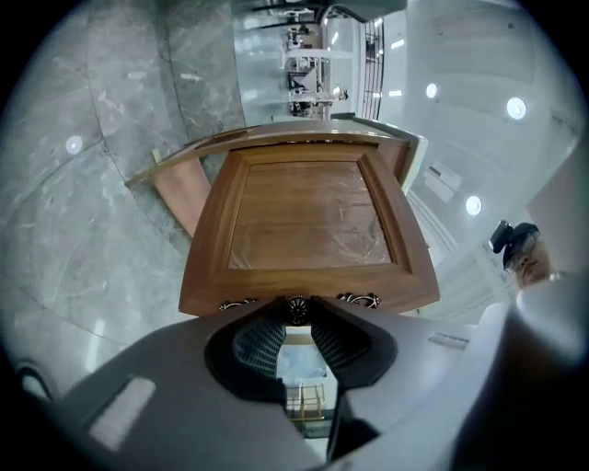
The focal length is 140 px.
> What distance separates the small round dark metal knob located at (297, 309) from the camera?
99 millimetres
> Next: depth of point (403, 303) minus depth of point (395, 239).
-24 millimetres
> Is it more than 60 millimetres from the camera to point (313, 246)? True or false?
true
